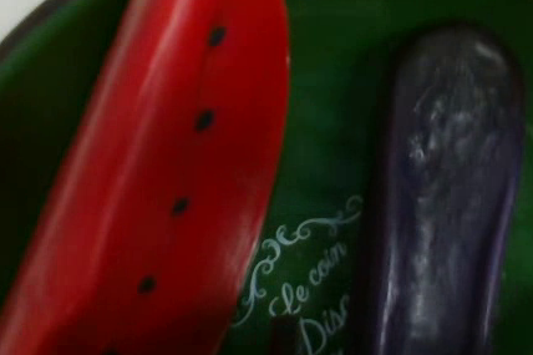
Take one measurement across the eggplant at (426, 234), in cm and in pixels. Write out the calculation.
Real size ≈ 3.6 cm
Edges: (363, 223), (505, 248)
Size in pixels = √((505 − 363)² + (248 − 223)²) = 144 px
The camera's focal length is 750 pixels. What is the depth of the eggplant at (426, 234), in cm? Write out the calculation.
Distance from the camera = focal length × real size / size in pixels = 750 × 3.6 / 144 = 18.8 cm
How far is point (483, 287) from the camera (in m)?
0.186
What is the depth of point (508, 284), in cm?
21.0
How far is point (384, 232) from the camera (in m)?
0.185
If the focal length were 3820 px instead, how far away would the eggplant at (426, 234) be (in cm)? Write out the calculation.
Distance from the camera = focal length × real size / size in pixels = 3820 × 3.6 / 144 = 95.5 cm
